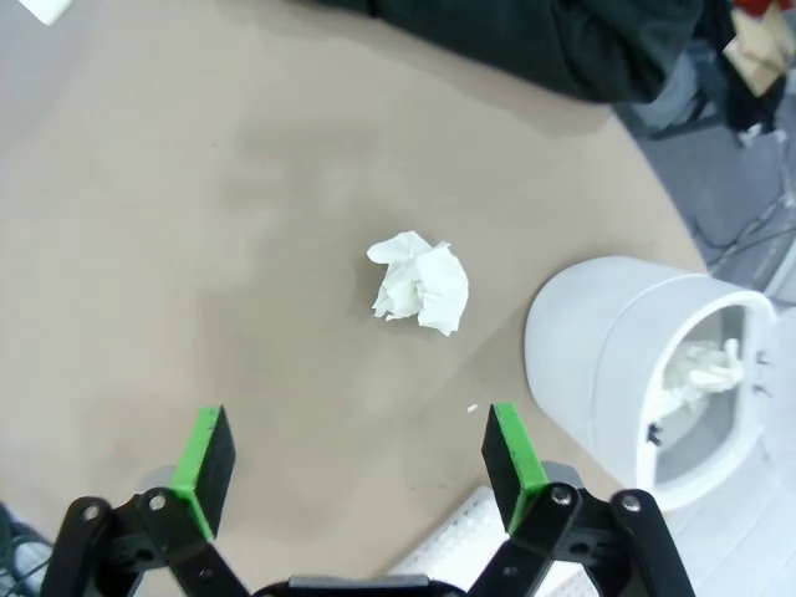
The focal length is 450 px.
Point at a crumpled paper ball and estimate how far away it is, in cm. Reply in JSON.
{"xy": [422, 284], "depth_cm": 27.0}
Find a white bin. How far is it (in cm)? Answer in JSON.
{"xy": [608, 360], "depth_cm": 22.7}
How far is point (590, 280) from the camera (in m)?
0.281
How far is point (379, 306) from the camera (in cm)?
28.6
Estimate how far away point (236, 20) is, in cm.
23.1
